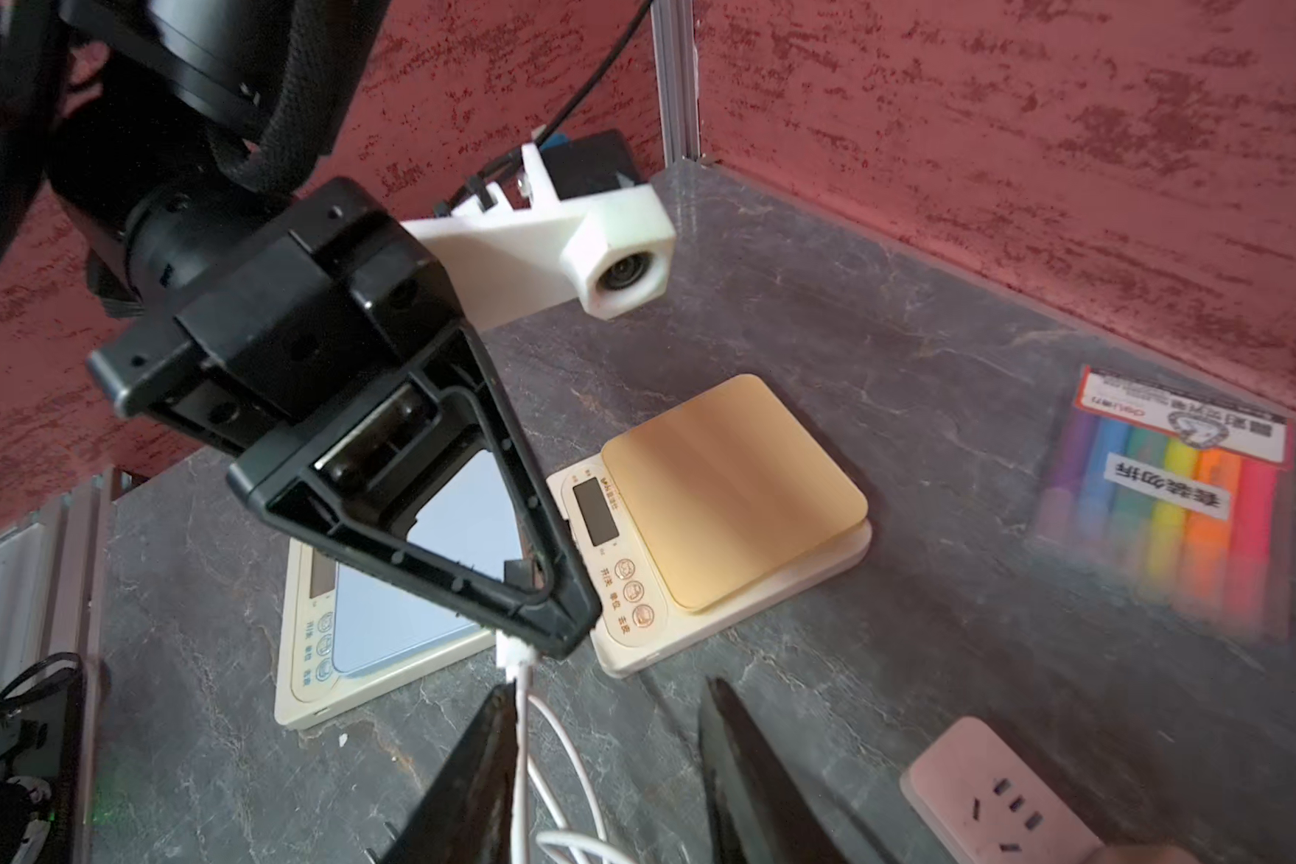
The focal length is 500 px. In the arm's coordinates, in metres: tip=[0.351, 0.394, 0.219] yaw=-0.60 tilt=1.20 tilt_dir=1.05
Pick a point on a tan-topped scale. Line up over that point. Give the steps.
Tan-topped scale: pixel (729, 491)
Where the gripper would land: (687, 831)
Error right in the image ≈ 0.046 m
Error up in the image ≈ 0.151 m
Image right, in the arm's axes = (cos(yaw), sin(yaw)) = (cos(-0.60), sin(-0.60)) = (0.825, -0.565)
Image up, in the arm's axes = (-sin(yaw), cos(yaw)) = (0.565, 0.825)
Move = error right × image right + error up × image up = 0.046 × (0.825, -0.565) + 0.151 × (0.565, 0.825) = (0.123, 0.099) m
Target = tip + move = (0.351, 0.394) + (0.123, 0.099) = (0.474, 0.493) m
Distance to move = √(0.123² + 0.099²) = 0.158 m
Lined up before moving (within 0.02 m)? 0.158 ≥ 0.02, so no
